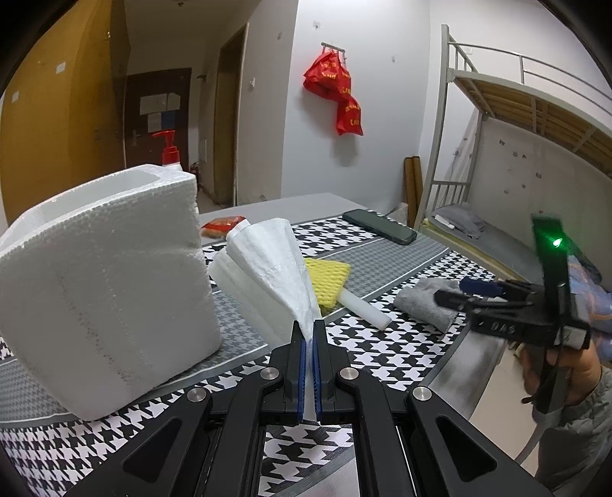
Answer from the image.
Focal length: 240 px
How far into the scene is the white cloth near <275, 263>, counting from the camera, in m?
0.120m.
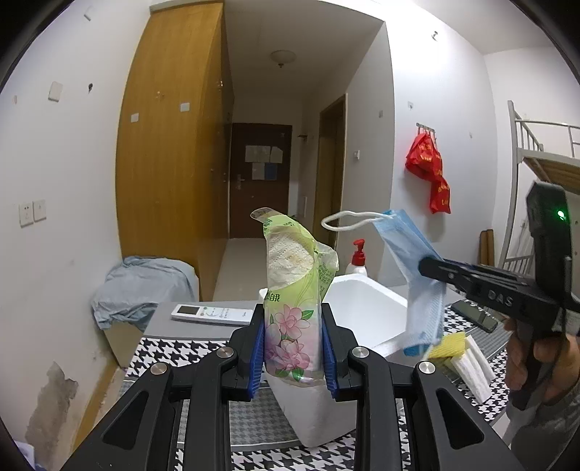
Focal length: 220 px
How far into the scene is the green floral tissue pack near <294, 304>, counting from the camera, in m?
0.097m.
